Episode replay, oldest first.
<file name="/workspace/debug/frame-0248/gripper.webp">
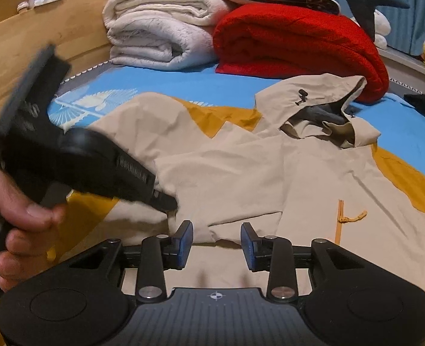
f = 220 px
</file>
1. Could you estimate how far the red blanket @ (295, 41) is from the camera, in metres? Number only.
0.530
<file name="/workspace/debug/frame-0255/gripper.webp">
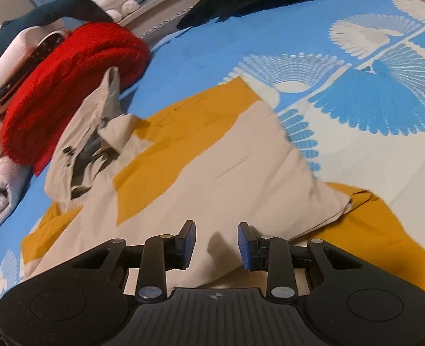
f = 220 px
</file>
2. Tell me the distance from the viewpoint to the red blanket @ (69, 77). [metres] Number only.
0.476
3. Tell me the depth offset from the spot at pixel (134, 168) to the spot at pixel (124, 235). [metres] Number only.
-0.069
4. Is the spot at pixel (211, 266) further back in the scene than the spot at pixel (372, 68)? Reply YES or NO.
NO
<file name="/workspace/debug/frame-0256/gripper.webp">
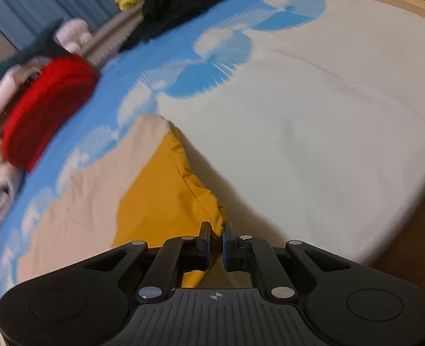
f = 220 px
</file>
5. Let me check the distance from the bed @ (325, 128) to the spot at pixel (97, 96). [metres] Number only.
0.826
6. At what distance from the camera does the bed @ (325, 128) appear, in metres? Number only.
0.263
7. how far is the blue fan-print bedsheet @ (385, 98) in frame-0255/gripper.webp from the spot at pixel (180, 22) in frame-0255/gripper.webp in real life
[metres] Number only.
0.760
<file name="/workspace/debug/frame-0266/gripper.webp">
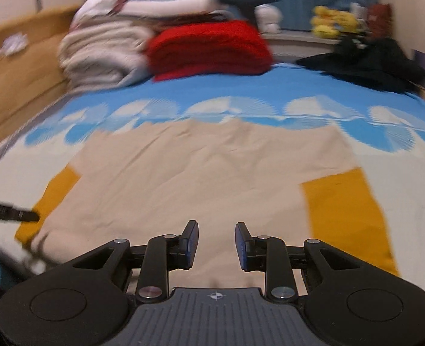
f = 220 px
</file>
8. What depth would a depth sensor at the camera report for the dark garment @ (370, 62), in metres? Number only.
0.743
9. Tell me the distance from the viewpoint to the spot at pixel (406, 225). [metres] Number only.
0.247
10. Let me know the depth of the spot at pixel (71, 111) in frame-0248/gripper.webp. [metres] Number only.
0.587
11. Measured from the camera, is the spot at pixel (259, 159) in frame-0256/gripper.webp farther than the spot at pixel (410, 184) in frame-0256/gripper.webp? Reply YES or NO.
YES
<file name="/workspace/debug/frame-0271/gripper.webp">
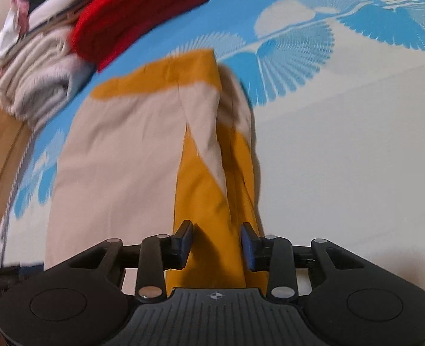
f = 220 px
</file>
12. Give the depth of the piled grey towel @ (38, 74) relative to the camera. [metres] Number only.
0.680
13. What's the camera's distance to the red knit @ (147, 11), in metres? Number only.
0.596
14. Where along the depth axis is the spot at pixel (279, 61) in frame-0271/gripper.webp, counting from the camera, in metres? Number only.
0.287
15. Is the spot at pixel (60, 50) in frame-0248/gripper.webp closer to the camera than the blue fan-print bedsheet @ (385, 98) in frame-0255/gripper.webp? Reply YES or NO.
NO
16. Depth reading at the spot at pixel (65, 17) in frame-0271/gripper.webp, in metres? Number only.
0.599
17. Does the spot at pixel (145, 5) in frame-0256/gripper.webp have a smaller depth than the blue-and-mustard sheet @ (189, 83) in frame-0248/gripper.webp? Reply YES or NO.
NO
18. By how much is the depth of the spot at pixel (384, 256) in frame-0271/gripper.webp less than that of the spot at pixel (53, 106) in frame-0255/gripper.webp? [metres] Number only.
0.384
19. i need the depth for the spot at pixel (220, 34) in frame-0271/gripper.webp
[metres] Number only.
0.415
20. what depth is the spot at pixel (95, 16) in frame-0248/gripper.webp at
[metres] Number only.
0.790
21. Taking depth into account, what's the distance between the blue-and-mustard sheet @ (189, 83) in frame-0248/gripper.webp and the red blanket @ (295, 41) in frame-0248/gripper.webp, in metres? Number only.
0.342
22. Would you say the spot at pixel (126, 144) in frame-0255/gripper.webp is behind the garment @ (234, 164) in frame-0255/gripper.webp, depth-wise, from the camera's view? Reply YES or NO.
YES
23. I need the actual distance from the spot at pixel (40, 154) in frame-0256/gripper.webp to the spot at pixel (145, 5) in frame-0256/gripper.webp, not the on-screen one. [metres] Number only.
0.863
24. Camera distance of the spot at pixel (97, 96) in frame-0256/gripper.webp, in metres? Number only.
0.774
